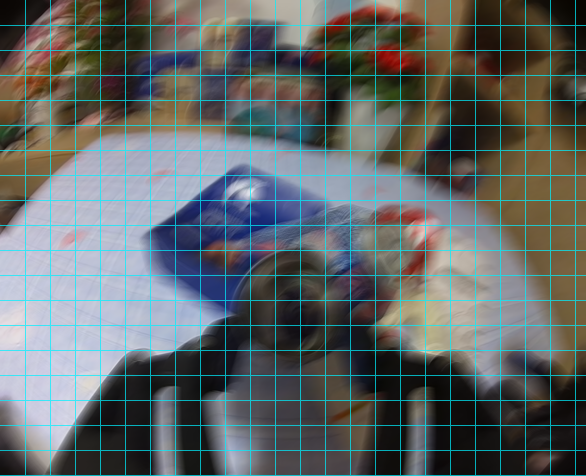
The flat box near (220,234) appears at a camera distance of 21.0 centimeters.
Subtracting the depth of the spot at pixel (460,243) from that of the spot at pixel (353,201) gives 11.1 centimeters.
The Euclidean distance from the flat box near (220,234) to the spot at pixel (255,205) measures 5.2 centimeters.
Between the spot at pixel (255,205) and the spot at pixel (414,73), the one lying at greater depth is the spot at pixel (414,73).
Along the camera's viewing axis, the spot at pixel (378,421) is 4.3 centimeters out.
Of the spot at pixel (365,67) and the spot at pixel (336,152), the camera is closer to the spot at pixel (365,67).
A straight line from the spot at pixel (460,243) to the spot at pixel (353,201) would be 17.6 centimeters long.
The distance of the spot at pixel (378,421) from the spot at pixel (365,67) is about 50.2 centimeters.
